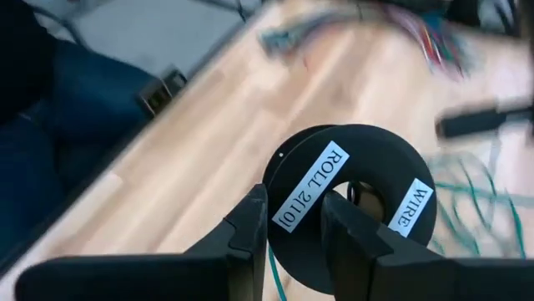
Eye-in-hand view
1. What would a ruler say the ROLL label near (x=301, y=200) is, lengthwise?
1.5 in
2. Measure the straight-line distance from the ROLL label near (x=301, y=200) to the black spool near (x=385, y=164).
1.4 in
